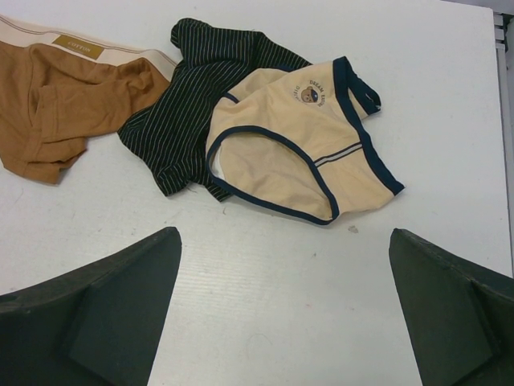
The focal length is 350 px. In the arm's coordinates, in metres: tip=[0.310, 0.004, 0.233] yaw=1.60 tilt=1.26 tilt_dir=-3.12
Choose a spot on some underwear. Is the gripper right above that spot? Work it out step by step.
Underwear: pixel (292, 158)
Where the gripper would land: (279, 294)
Error right in the image ~ 0.013 m
Error up in the image ~ 0.153 m
Image right, in the arm's axes = (cos(yaw), sin(yaw)) = (cos(1.60), sin(1.60)) = (-0.029, 1.000)
Image up, in the arm's axes = (-sin(yaw), cos(yaw)) = (-1.000, -0.029)
Move = error right * image right + error up * image up = 0.013 * (-0.029, 1.000) + 0.153 * (-1.000, -0.029) = (-0.153, 0.009) m
Goal = tip + move = (0.310, 0.004) + (-0.153, 0.009) = (0.157, 0.013) m
Length of the move = sqrt((-0.153)**2 + 0.009**2) = 0.153 m
Lined up (within 0.02 m)? 0.153 >= 0.02, so no
